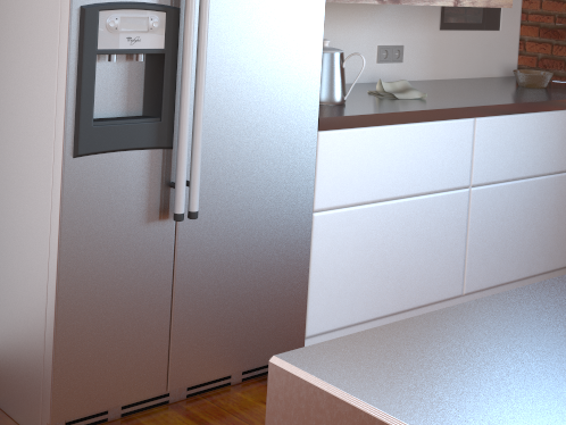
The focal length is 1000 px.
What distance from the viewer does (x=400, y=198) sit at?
12.2 ft

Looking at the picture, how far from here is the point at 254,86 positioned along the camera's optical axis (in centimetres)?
313

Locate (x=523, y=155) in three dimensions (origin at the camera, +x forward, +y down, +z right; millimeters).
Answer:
(4099, -228, 991)

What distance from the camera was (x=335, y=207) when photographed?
348 cm

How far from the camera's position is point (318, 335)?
3.59 meters

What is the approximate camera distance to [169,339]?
3.16 meters

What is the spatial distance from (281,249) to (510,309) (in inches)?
76.5

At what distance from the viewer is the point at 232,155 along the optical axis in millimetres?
3143

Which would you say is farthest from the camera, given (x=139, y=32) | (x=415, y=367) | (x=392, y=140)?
(x=392, y=140)

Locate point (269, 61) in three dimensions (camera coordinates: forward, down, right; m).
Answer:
(3.15, -0.47, -0.04)

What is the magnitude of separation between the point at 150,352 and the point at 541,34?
2805 millimetres

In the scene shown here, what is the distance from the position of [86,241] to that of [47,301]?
0.64ft

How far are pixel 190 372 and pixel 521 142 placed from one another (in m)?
1.68

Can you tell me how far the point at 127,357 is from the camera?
3.08m

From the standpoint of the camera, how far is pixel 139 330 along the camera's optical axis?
308 centimetres

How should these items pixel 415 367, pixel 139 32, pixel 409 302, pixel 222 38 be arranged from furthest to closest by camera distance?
pixel 409 302 → pixel 222 38 → pixel 139 32 → pixel 415 367

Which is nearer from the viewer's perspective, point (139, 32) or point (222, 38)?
point (139, 32)

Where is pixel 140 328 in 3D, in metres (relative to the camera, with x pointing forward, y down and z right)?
(3.08, 0.33, -0.41)

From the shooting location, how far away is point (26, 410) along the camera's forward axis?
3073 millimetres

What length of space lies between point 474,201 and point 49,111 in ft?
5.95

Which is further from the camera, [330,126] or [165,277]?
[330,126]

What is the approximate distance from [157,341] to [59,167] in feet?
2.10

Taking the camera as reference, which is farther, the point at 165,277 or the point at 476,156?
the point at 476,156
